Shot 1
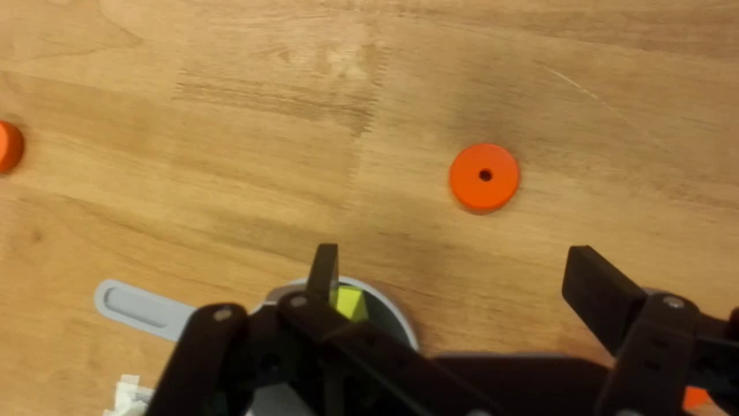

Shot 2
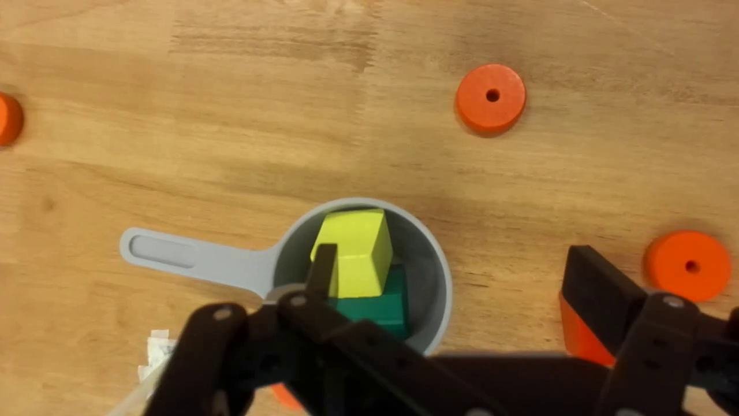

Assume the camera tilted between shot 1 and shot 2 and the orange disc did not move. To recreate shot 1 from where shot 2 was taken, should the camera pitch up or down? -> up
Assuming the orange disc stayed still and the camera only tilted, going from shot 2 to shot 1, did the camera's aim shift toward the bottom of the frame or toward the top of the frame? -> toward the top of the frame
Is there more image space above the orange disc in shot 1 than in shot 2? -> yes
